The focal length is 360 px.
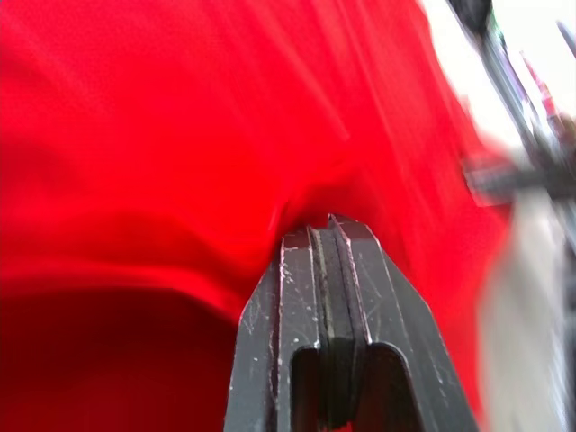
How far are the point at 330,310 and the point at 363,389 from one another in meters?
0.014

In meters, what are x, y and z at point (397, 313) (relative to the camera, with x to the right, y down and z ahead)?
(0.018, 0.017, 0.060)

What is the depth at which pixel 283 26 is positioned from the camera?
11.8cm

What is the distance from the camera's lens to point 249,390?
0.170 feet

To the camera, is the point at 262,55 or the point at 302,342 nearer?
the point at 302,342

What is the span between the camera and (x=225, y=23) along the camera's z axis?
4.09 inches

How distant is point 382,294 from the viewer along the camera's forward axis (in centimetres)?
6.2

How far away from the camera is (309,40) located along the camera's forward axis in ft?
0.409

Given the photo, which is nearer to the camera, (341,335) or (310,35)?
(341,335)

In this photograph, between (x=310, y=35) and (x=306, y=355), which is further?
(x=310, y=35)

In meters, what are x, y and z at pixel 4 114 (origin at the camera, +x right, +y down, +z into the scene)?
(-0.064, -0.022, 0.078)

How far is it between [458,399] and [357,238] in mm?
33

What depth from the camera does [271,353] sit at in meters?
0.056

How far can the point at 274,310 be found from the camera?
62mm

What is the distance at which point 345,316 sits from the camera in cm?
6.2

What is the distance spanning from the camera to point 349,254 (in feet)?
0.224

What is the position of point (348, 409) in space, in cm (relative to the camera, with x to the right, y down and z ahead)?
(1.0, 3.4, 6.2)

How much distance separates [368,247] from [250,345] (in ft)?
0.096

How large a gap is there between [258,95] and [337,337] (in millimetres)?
73

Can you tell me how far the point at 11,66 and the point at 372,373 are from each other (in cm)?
10.1
